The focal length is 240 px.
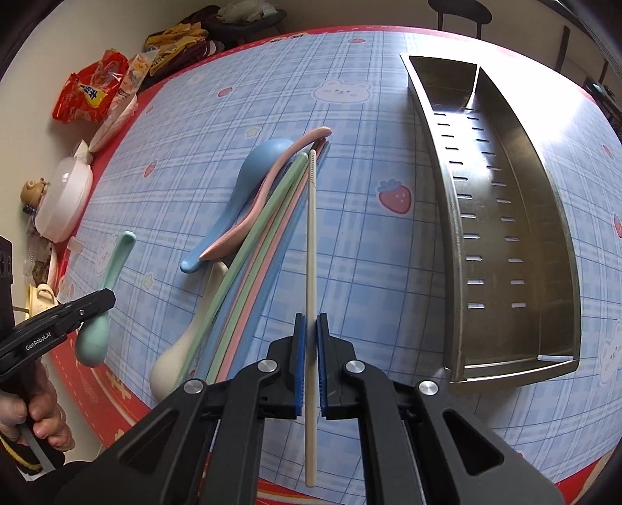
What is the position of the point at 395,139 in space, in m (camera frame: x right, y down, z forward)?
(0.075, -0.103, 0.180)

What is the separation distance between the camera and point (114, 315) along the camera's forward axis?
211mm

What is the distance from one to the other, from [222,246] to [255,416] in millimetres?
125

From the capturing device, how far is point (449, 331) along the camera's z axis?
0.113 metres

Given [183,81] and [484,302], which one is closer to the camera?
[484,302]

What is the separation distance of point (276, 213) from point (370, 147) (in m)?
0.098

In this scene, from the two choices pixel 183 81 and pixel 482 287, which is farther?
pixel 183 81

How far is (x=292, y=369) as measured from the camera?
0.249ft

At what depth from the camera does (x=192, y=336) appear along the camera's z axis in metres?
0.165

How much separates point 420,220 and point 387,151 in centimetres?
6.8

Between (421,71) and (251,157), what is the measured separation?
0.201 m

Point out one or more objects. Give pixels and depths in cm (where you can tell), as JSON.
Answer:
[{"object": "cream chopstick", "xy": [311, 241], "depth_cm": 13.9}, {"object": "cream spoon", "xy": [179, 357], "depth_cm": 15.8}, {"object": "pink spoon", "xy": [261, 199], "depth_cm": 16.8}, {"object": "blue spoon", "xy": [253, 175], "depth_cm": 18.8}, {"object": "steel utensil tray", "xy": [517, 361]}]

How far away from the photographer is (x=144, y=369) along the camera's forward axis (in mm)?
177

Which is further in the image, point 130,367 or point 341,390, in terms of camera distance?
point 130,367

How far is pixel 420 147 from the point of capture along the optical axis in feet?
0.562

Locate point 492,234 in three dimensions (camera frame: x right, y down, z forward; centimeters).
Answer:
(13.2, -1.7, 13.4)

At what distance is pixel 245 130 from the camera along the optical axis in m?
0.234

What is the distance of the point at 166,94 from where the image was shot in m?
0.380
